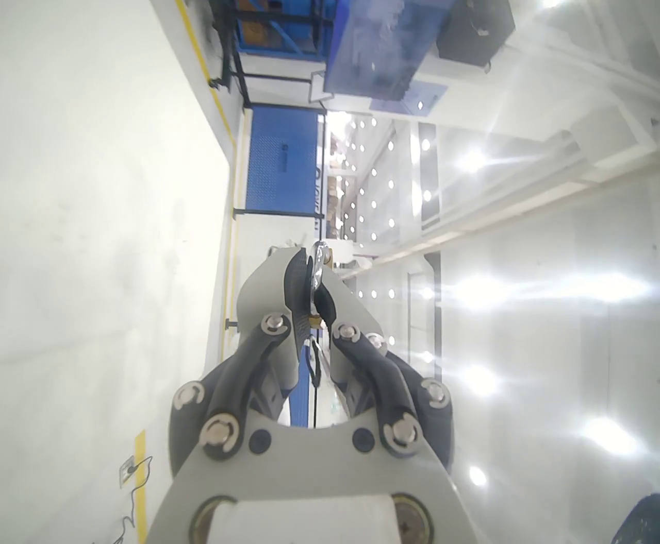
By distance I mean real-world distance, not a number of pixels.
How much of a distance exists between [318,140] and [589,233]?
393.9cm

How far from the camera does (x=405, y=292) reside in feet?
18.543

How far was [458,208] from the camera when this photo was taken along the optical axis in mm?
4442

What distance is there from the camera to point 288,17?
1.972 meters

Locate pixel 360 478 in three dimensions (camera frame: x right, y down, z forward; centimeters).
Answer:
(0.9, 4.7, 5.5)

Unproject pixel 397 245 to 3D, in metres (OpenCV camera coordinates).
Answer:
(1.747, -0.605, 5.594)

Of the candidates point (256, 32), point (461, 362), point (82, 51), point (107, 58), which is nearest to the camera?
point (82, 51)

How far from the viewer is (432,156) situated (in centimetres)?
476.7

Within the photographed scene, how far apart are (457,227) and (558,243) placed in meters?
1.456

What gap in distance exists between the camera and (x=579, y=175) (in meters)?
2.964

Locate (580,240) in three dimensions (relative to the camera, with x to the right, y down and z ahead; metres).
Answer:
(3.669, -0.440, 3.241)

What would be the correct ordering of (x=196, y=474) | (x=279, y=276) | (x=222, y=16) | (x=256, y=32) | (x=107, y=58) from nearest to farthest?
(x=196, y=474) < (x=279, y=276) < (x=107, y=58) < (x=222, y=16) < (x=256, y=32)

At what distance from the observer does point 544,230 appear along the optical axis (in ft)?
11.901

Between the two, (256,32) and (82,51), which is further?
(256,32)

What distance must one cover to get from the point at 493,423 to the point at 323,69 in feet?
18.883

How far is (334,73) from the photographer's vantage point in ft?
7.220

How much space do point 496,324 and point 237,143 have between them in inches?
191.20

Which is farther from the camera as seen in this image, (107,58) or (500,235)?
(500,235)

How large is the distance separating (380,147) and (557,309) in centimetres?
449.2

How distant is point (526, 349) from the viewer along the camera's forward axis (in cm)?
368.8

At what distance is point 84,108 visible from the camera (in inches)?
8.56

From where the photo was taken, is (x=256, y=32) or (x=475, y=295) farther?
(x=475, y=295)

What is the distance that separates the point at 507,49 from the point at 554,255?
9.311 ft
